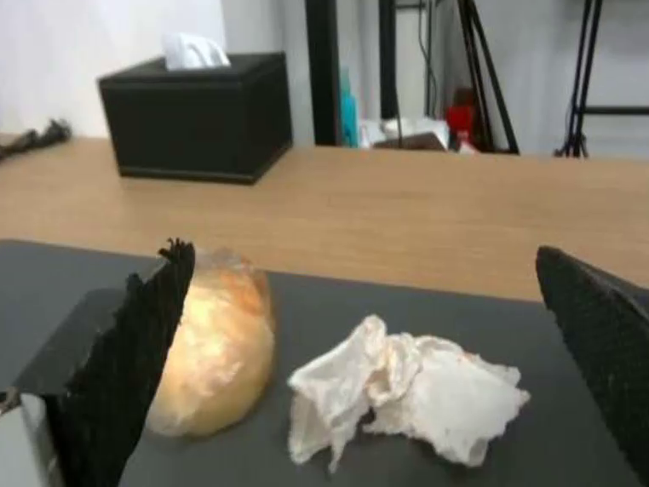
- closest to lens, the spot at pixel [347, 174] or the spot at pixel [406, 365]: The spot at pixel [406, 365]
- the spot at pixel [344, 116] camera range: 84.7 centimetres
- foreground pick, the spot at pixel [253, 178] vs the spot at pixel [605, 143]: The spot at pixel [253, 178]
